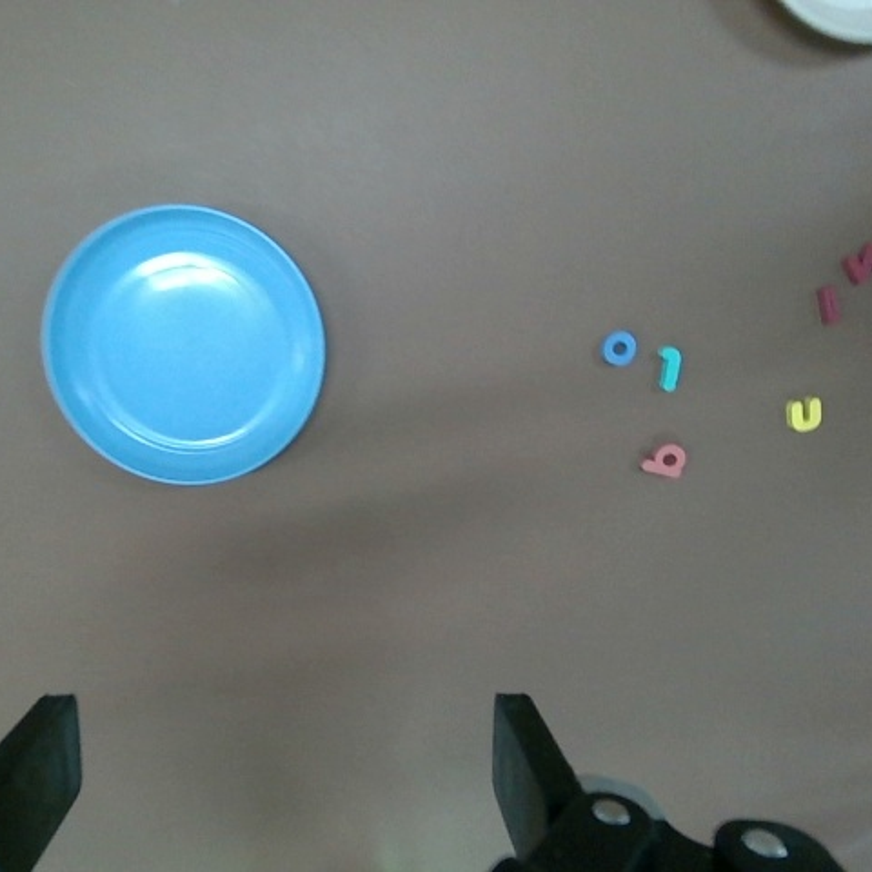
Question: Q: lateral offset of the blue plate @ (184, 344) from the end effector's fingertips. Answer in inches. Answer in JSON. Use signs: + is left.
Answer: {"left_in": 3.9}

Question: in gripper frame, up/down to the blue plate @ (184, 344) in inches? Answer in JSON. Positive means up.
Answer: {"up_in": 4.1}

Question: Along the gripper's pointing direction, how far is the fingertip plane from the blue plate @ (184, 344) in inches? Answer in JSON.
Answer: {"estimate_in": 14.3}

